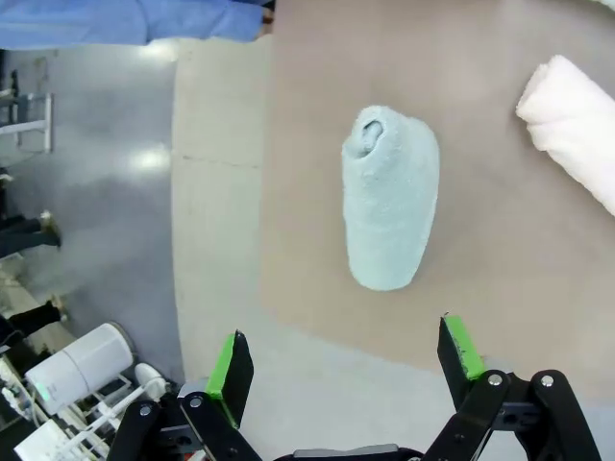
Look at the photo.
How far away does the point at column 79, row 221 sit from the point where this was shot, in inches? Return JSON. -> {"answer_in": 88.7}
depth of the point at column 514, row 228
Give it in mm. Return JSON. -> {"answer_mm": 322}
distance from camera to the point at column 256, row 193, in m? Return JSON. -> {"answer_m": 1.469}
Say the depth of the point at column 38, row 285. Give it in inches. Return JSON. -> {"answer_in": 120.7}
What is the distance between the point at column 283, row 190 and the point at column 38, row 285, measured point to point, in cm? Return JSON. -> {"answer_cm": 402.7}
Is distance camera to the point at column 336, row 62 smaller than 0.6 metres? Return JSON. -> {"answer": true}
